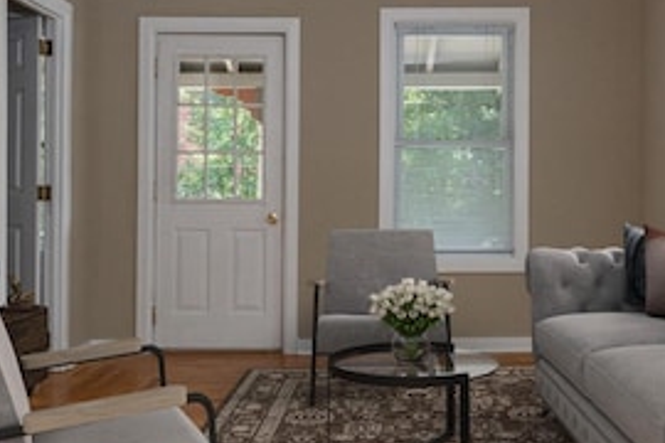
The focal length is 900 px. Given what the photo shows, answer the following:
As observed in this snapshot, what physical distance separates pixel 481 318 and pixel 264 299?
1.50 metres

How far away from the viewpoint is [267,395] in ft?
15.9

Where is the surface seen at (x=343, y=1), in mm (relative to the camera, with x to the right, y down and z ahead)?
(83, -1515, 6132)

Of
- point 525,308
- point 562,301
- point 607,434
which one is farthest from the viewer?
point 525,308

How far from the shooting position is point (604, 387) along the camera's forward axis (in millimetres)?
2934

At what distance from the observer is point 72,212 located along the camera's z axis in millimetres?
5920

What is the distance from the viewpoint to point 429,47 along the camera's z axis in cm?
619

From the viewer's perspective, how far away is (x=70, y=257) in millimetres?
5851

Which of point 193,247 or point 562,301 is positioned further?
point 193,247

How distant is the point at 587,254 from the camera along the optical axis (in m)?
4.36

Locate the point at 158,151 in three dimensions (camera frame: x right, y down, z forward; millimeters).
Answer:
(-1186, -488, 6281)

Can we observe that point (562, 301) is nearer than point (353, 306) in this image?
Yes

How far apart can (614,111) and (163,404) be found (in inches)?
186

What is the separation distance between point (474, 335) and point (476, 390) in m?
1.20

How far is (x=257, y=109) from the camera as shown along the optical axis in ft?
20.5

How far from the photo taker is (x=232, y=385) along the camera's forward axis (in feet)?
16.9

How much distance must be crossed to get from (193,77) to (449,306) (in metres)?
3.25

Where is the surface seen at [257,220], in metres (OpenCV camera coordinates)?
(-0.51, -0.01, 6.26)

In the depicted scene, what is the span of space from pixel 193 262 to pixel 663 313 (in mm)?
3431

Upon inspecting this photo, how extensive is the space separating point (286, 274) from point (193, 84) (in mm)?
1466

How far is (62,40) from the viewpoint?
5.72 m

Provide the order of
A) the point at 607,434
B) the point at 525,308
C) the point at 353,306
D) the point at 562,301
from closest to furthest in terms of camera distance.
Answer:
the point at 607,434 < the point at 562,301 < the point at 353,306 < the point at 525,308
